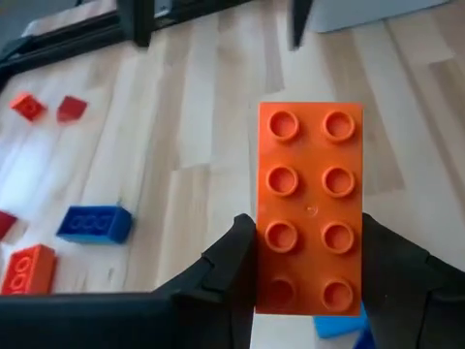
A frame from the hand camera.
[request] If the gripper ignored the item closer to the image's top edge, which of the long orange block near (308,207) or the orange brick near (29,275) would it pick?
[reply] the orange brick
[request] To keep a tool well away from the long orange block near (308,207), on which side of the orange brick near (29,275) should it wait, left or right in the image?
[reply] left
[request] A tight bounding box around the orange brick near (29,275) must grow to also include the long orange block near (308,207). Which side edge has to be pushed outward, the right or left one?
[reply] right
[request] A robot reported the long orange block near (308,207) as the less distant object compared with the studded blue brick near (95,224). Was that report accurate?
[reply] yes
